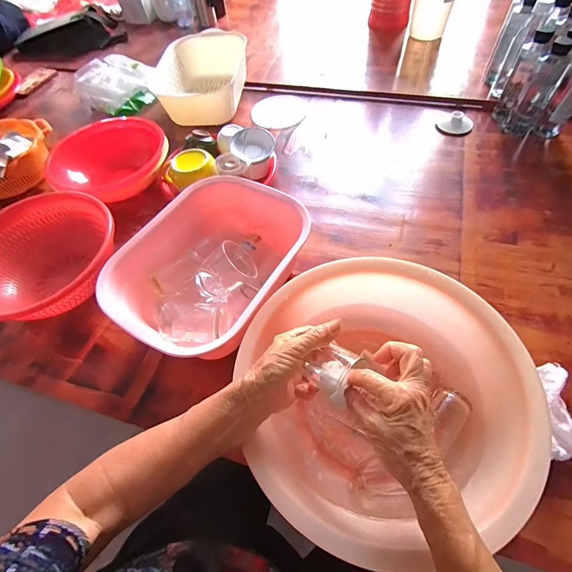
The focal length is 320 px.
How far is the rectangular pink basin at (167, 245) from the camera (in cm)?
51.9
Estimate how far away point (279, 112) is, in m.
0.88
